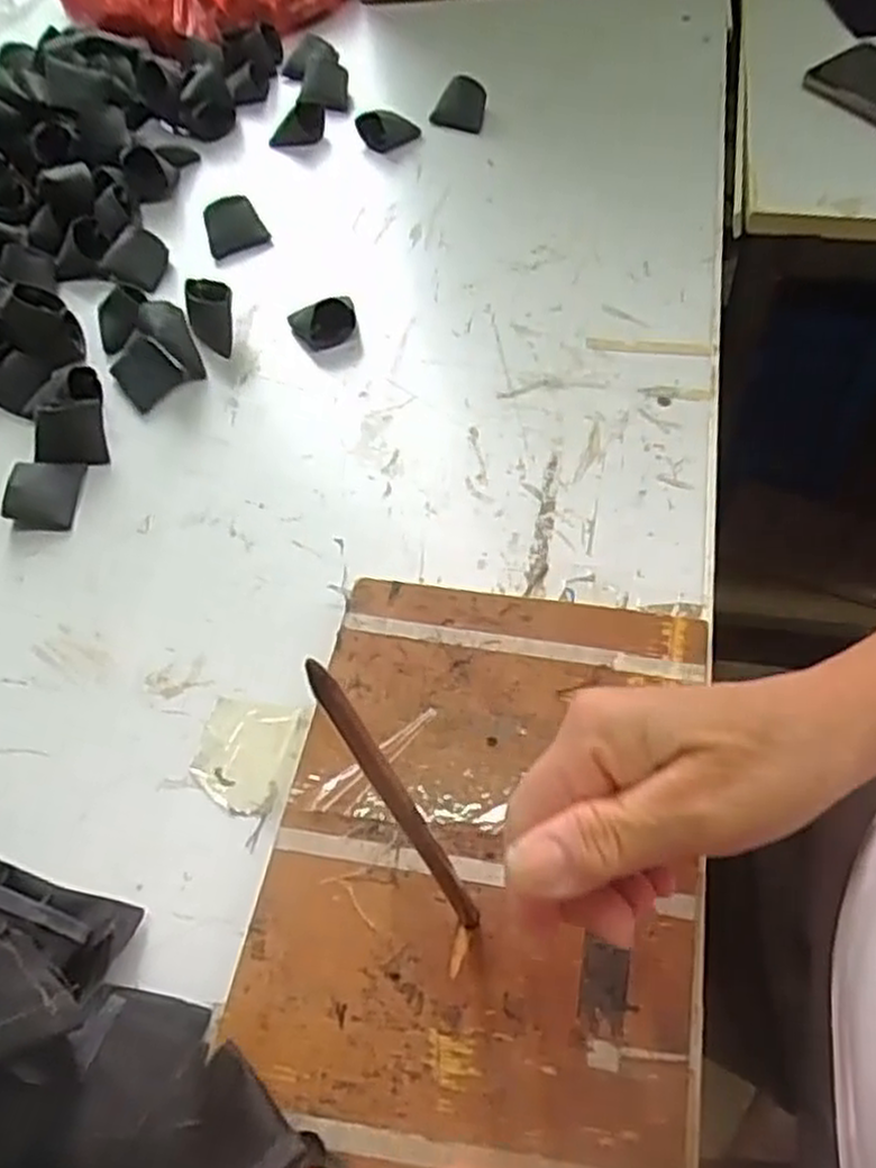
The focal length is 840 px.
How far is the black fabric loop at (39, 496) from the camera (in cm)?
47.7
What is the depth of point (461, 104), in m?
0.642
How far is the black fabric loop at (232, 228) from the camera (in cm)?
59.4
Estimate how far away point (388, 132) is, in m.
0.639
